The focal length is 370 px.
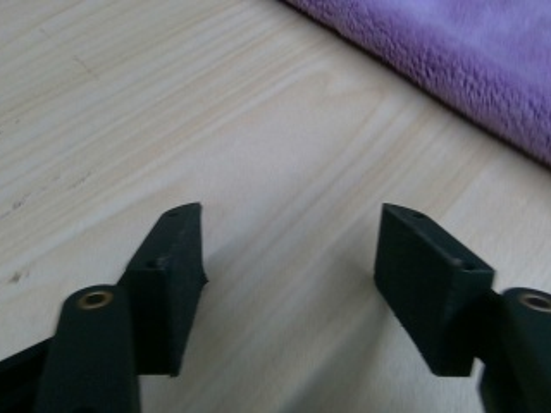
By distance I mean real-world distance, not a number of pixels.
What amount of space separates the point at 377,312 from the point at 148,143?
94 millimetres

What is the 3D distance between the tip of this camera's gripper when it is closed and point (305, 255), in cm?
0.9

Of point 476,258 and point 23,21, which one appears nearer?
point 476,258

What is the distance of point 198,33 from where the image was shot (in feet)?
0.531

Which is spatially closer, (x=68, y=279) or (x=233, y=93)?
(x=68, y=279)

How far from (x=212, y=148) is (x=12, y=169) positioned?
68 mm

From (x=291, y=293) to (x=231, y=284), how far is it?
1.8 centimetres

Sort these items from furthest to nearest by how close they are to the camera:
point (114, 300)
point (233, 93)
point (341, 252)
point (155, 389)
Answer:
point (233, 93), point (341, 252), point (155, 389), point (114, 300)

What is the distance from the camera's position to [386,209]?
92 millimetres

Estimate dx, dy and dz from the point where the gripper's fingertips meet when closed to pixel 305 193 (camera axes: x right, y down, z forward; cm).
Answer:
(0.5, -1.1, 1.1)

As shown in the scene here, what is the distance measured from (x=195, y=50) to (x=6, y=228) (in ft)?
0.325

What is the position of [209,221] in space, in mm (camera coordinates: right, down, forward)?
(-21, 5, 117)

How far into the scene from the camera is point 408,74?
0.149 m

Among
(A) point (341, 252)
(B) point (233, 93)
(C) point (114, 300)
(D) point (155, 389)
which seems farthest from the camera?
(B) point (233, 93)

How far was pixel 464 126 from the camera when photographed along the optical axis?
143 mm

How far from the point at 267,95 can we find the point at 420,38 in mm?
61

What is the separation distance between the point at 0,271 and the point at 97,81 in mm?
80

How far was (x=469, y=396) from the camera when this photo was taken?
0.313 ft

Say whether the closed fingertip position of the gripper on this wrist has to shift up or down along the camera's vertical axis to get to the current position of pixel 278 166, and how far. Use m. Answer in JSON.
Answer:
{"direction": "up", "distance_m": 0.020}

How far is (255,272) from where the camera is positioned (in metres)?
0.110

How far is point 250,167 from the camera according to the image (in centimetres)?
12.8

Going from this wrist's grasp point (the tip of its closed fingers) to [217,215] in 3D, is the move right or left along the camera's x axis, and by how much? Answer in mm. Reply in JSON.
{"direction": "left", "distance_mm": 23}

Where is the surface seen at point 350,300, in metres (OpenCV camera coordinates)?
(0.021, 0.027, 0.107)

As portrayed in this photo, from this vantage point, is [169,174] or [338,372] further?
[169,174]

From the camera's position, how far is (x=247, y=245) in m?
0.114

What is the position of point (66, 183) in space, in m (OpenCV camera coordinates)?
(-0.070, -0.008, 0.121)

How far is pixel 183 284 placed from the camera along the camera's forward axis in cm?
7.4
